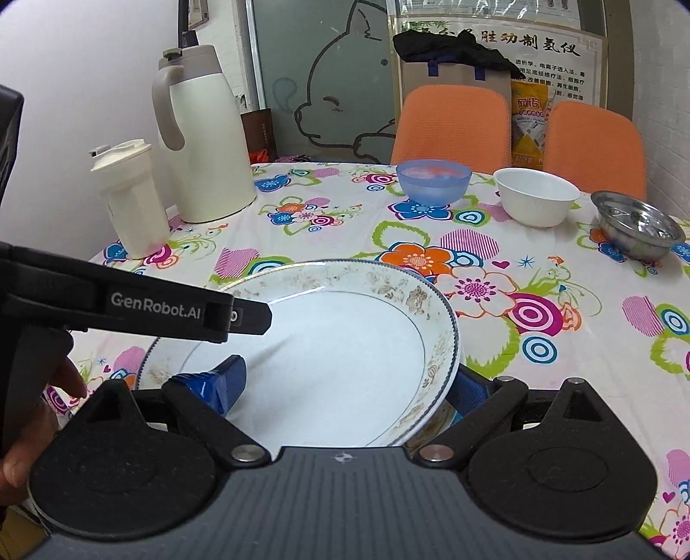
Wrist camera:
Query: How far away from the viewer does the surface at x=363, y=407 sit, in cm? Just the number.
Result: 13.4
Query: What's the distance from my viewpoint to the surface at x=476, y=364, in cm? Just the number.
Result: 19.7
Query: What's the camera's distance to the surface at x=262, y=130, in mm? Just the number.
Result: 1567
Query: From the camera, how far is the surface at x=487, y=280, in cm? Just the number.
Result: 26.9
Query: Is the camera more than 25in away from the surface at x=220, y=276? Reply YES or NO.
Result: NO
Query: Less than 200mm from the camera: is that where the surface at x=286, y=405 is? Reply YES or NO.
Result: YES
